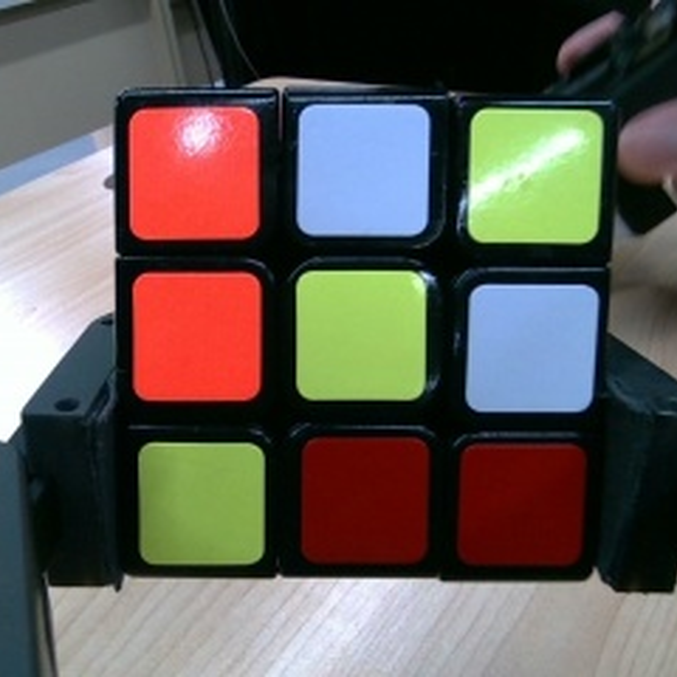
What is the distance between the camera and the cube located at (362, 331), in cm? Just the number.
7.7
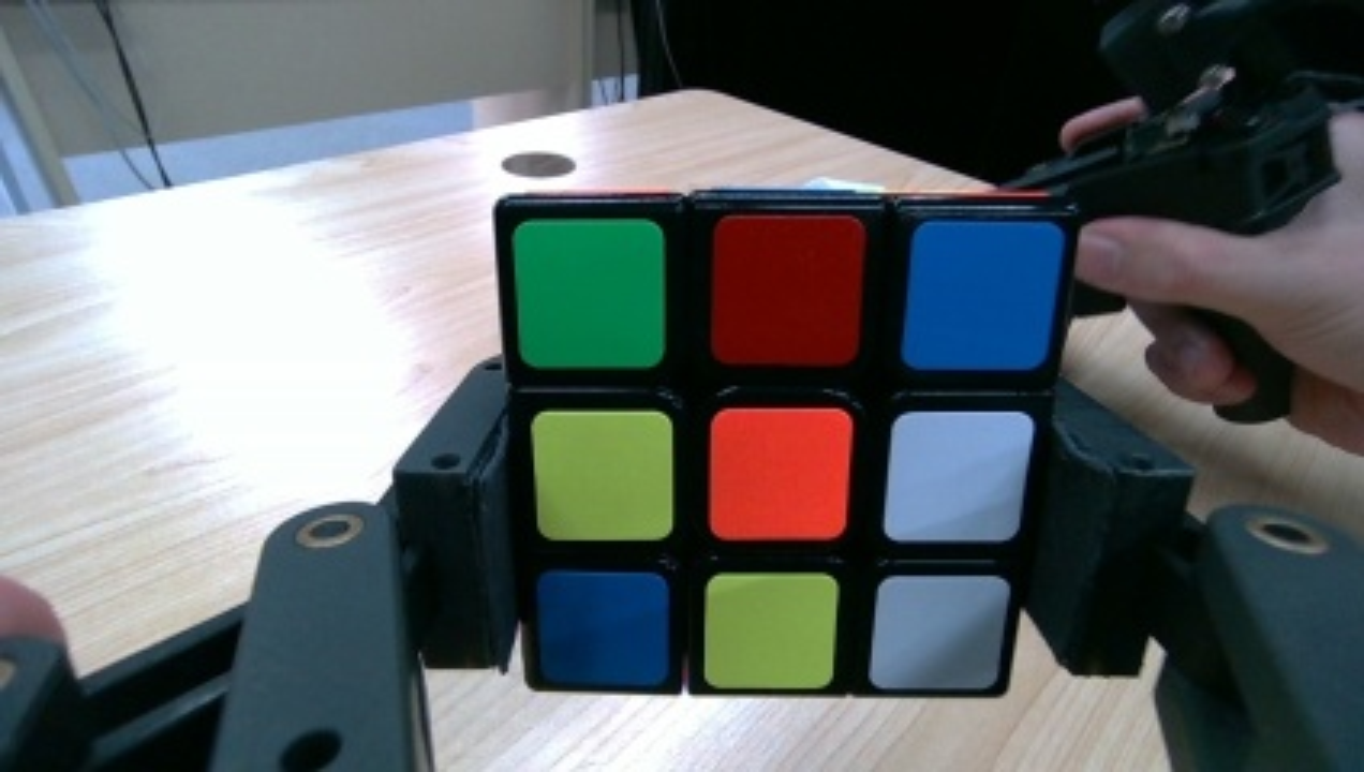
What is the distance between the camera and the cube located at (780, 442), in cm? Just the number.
8.1
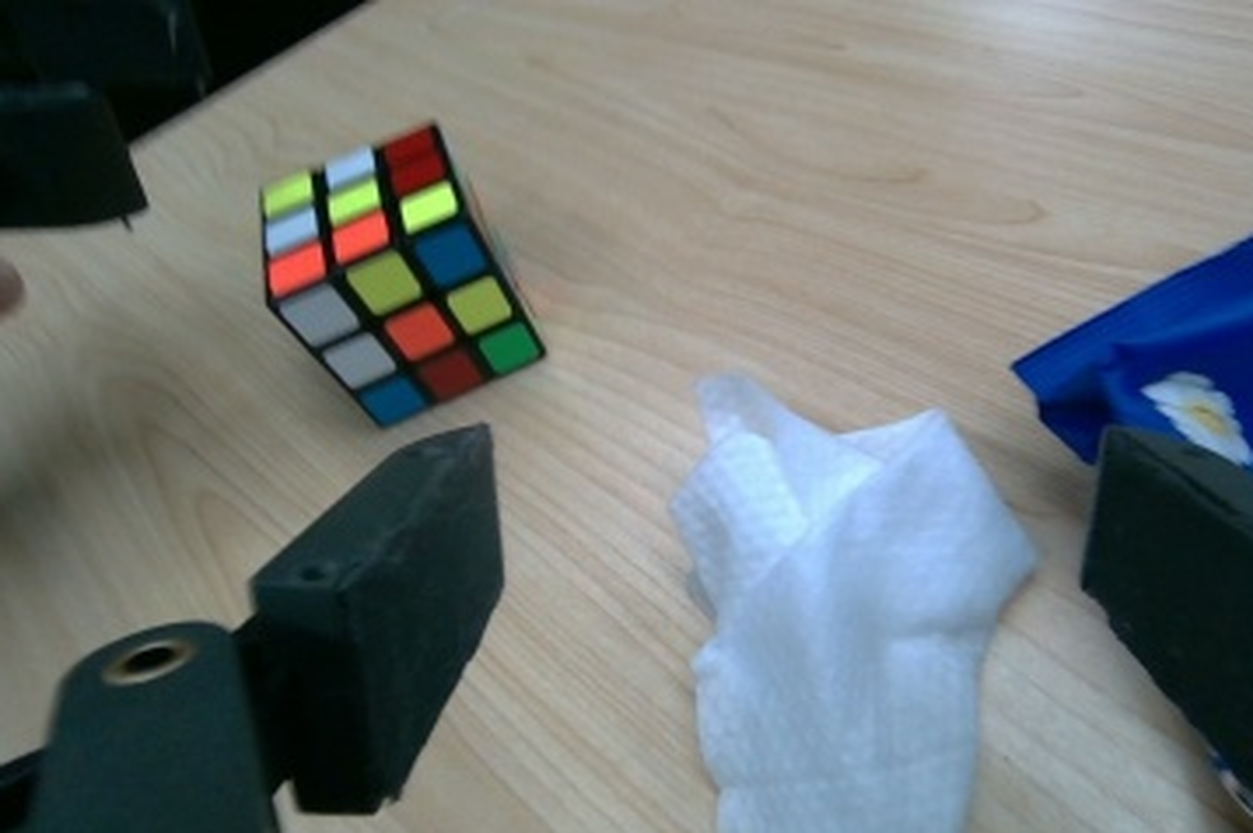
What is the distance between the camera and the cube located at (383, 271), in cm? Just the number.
19.6
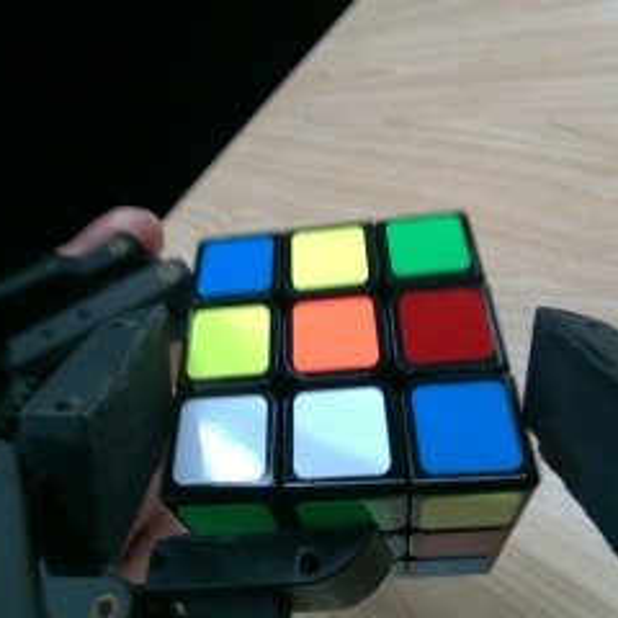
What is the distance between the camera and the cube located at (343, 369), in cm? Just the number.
10.2
